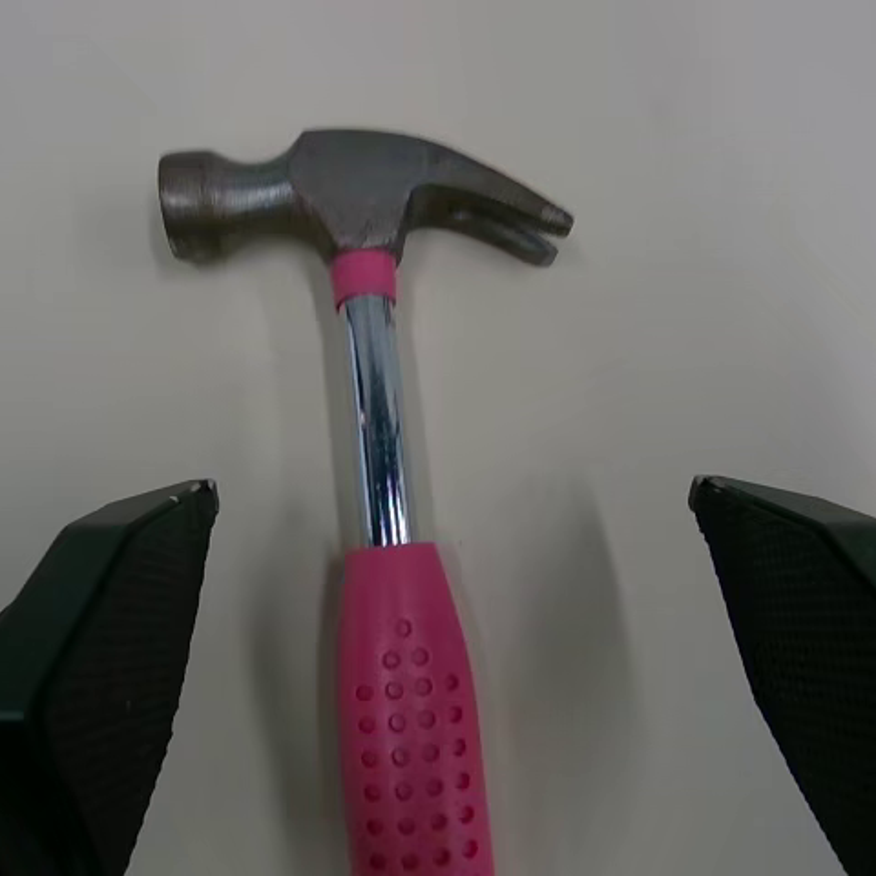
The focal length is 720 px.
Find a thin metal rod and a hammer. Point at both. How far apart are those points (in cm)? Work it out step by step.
Thin metal rod: at (369, 314), depth ≈ 12.9 cm
Hammer: at (349, 192), depth ≈ 13.0 cm
Difference across the image ≈ 2.3 cm
Depth difference = 13.0 − 12.9 = 0.1 cm
Straight-line distance = √(difference across the image² + depth difference²) = √(2.3² + 0.1²) = 2.3 cm
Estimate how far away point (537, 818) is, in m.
0.119
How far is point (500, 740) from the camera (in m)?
0.122
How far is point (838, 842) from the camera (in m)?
0.071
